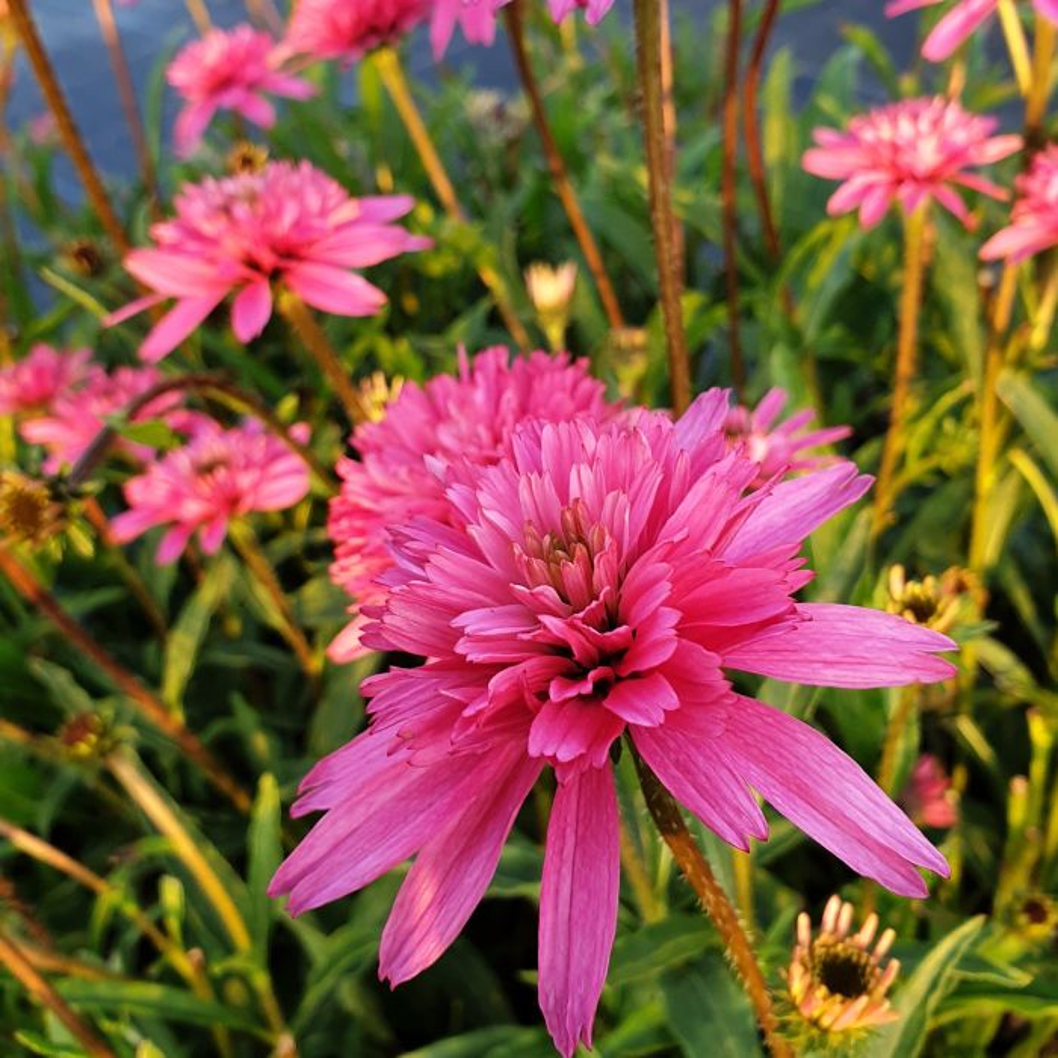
Range to the green leaf at pixel (x=156, y=1004), in centimetres? Tell me briefly. Somewhere near 34.2 cm.
Find the depth of the pink petal at pixel (x=455, y=869). Report lengths in centimetres. Tell me briefly. Somewhere near 23.1 cm.
distance from camera to the surface at (x=584, y=529), in centimetres? Tell me briefly. 24.2 cm from the camera.
What's the depth to the elongated petal at pixel (x=845, y=649), in centimetres? Tell me briefly. About 23.0 cm from the camera.
what is distance of the surface at (x=676, y=655) to the camera
Report lengths in centimetres. Answer in a sentence. The camera is 23.0 cm from the surface at (x=676, y=655).
Find the depth of the surface at (x=597, y=844). Report lengths in centimetres. Tell me briefly. 22.8 cm from the camera.
So how far away from us is the surface at (x=676, y=567) in this picture, in centimetres? Tell me briefly. Depth: 23.0 cm.
